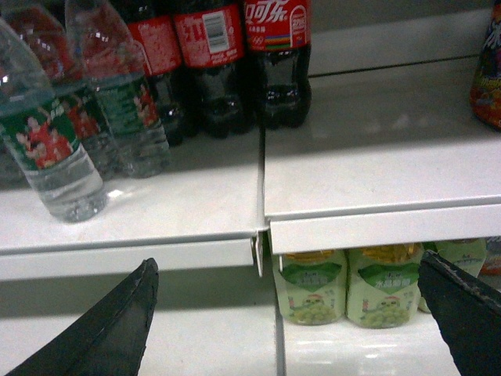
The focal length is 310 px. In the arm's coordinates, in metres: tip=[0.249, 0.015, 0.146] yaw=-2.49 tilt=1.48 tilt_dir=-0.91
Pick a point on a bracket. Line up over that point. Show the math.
Bracket: pixel (260, 250)
Going straight down, the gripper lands: below the image
Error right in the image ≈ -0.023 m
Error up in the image ≈ 0.153 m
Image right, in the arm's axes = (cos(yaw), sin(yaw)) = (cos(-2.49), sin(-2.49)) = (-0.795, -0.606)
Image up, in the arm's axes = (-sin(yaw), cos(yaw)) = (0.606, -0.795)
Move = error right * image right + error up * image up = -0.023 * (-0.795, -0.606) + 0.153 * (0.606, -0.795) = (0.111, -0.108) m
Goal = tip + move = (0.249, 0.015) + (0.111, -0.108) = (0.360, -0.093) m
Distance to move = sqrt(0.111^2 + (-0.108)^2) = 0.155 m
Lined up before moving (within 0.02 m)? 0.155 >= 0.02, so no
